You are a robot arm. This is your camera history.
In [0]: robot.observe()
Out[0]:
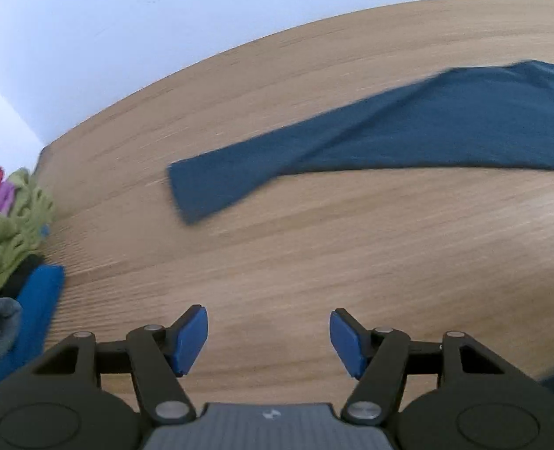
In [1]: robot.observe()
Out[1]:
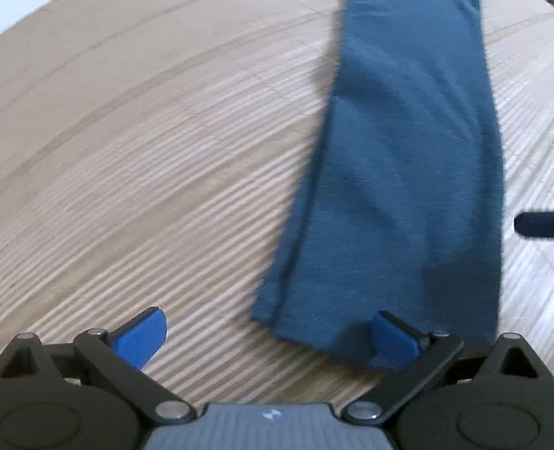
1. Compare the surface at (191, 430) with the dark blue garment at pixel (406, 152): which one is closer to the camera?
The surface at (191, 430)
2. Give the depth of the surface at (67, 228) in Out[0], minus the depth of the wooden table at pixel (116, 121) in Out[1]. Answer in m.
0.230 m
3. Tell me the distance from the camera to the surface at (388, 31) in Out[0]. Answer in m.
0.479 m
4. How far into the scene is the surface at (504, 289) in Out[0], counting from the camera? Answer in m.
0.210 m
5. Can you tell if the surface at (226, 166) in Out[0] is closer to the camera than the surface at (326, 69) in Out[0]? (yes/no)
Yes
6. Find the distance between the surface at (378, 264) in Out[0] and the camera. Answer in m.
0.262 m
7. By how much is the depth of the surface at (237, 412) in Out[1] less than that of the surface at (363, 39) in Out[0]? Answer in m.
0.426 m
